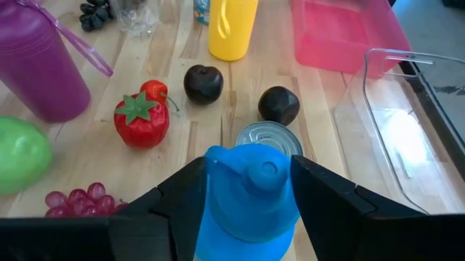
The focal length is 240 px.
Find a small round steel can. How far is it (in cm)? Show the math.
Location: (267, 133)
Edge pixels: (241, 130), (299, 143)
Size in pixels = sqrt((299 - 241)**2 + (143 - 130)**2) = 59 px
Real size ~ 7.7 cm
Distance = focal length * real size / size in pixels = 240 * 7.7 / 59 = 31.3 cm
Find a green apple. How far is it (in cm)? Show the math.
Location: (25, 144)
Edge pixels: (26, 122), (26, 187)
Size in pixels = 187 - 122 = 65 px
Real size ~ 6.7 cm
Distance = focal length * real size / size in pixels = 240 * 6.7 / 65 = 24.7 cm
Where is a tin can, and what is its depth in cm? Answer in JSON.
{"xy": [202, 18], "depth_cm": 46.4}
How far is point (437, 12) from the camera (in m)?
2.528
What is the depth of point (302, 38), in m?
0.405
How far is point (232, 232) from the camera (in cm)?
11.1
